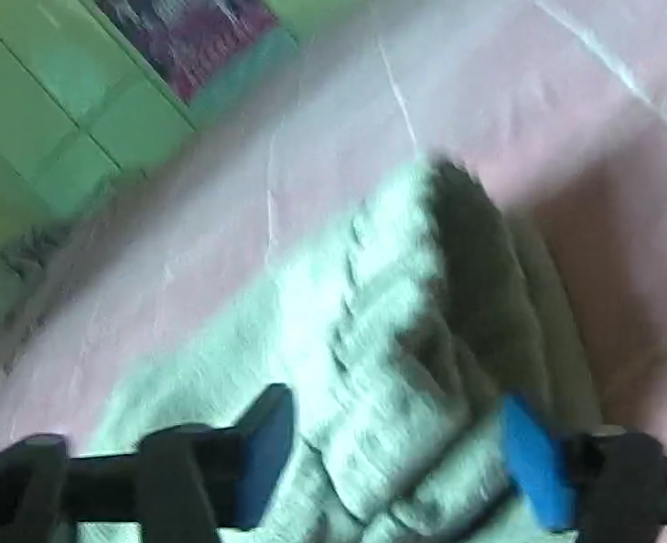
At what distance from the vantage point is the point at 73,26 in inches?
76.42

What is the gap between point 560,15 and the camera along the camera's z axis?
486 millimetres

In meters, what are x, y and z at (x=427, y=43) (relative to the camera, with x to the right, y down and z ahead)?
(0.095, -0.237, 0.676)

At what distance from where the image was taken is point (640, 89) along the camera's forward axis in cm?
32.4

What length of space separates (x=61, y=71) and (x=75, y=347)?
1.52 metres

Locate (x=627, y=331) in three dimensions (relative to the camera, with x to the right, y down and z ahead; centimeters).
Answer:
(9.7, 2.1, 21.1)

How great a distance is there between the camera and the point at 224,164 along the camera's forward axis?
92.2 cm

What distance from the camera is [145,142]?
83.81 inches

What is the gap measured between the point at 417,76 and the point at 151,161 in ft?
5.59

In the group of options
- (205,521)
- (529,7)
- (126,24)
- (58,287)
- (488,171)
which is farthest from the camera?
(126,24)

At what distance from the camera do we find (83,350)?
0.78 m

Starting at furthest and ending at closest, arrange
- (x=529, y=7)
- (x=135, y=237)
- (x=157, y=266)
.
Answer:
(x=135, y=237) → (x=157, y=266) → (x=529, y=7)

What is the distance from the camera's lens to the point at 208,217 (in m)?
0.77

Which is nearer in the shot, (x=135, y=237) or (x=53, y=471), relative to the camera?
(x=53, y=471)

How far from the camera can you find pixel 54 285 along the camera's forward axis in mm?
1364

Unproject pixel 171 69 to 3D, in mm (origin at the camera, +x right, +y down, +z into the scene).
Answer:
(-511, -619, 2010)

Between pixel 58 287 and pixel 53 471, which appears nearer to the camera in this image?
pixel 53 471

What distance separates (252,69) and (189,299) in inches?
60.49

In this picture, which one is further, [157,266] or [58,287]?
[58,287]

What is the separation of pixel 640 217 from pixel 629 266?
0.093 feet

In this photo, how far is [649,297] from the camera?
0.21 meters

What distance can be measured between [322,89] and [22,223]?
4.929 ft

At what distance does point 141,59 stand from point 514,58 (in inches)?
69.13
